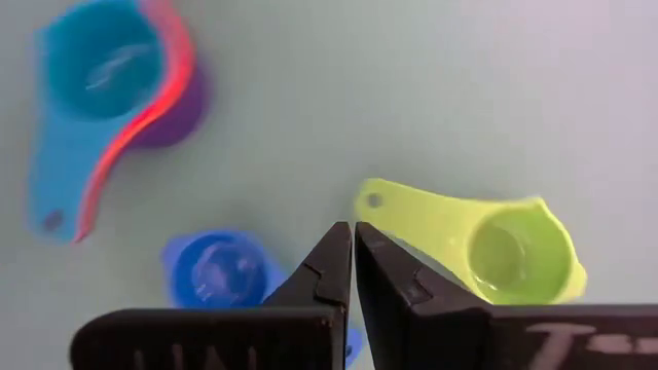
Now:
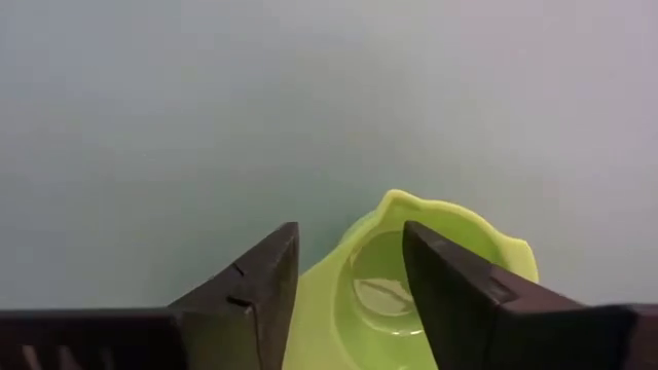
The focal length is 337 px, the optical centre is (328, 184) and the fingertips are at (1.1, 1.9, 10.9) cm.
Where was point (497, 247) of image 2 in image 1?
[567, 269]
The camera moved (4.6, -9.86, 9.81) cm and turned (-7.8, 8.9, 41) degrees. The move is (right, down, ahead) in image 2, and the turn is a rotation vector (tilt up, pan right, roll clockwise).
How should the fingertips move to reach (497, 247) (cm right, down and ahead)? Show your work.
In image 1: (567, 269)
Lens distortion: small
With the camera's turn undone = (567, 269) rotated by (7.8, -8.9, -41) degrees = (483, 75)
Disparity in y = 75 - 247 = -172 px
Pixels from centre = 75 - 184 = -109 px
Depth = (focal length · move down - pixels from centre · move ahead) / disparity = (337 · (-9.86) - (-109) · 9.81) / (-172) = (-3322.82 - (-1069.29)) / (-172) = -2253.53 / (-172) = 13.1 cm
Right of the camera = (x - centre x) · depth / focal length = (497 - 328) · 13.1 / 337 = 6.6 cm
Down from the camera = (y - centre y) · depth / focal length = (247 - 184) · 13.1 / 337 = 2.4 cm
From the fingertips = (right, down, depth) - fingertips = (6.6, 2.4, 13.1) - (1.1, 1.9, 10.9) = (5.5, 0.5, 2.2) cm
Would the fingertips close on that exact spot? no
